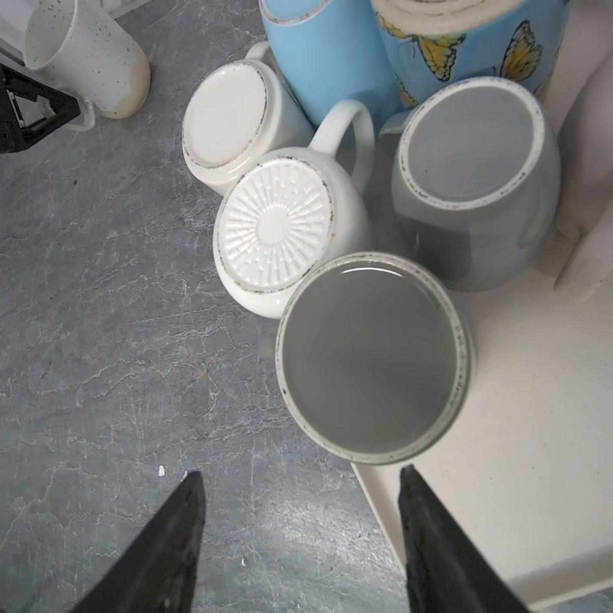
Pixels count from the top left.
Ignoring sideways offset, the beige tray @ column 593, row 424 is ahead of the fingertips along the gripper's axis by 7.4 cm.
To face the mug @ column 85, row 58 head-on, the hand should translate 21.2 cm left and 13.3 cm up.
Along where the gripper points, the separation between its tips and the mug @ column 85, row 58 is 33.8 cm.
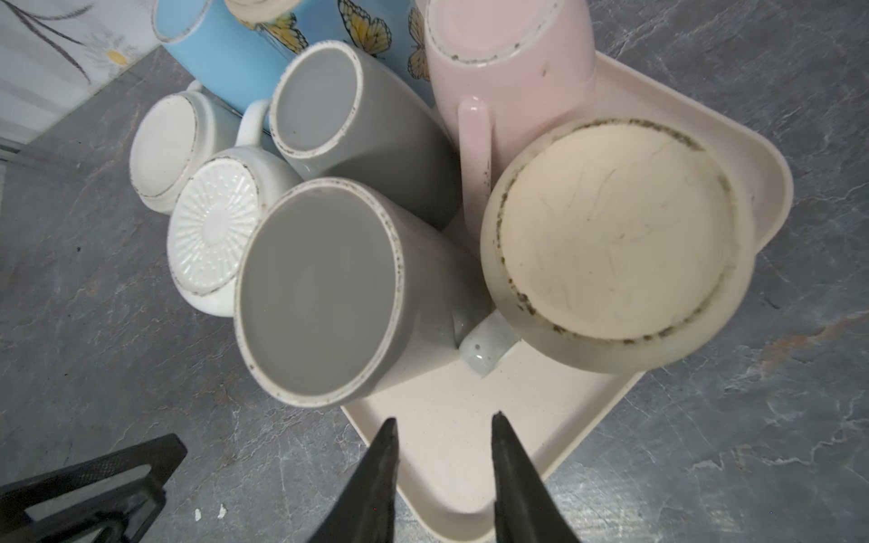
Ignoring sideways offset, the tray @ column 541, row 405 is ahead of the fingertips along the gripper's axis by 6.3 cm.
